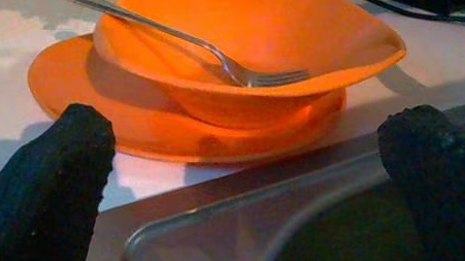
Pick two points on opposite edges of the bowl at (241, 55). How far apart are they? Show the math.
Actual size: about 15.8 cm
Edge pixels: (102, 57), (404, 54)
Size in pixels = sqrt((404 - 102)^2 + (57 - 54)^2) = 302 px
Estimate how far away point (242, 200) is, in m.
0.21
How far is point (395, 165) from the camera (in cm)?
9.4
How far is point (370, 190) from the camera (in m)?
0.23
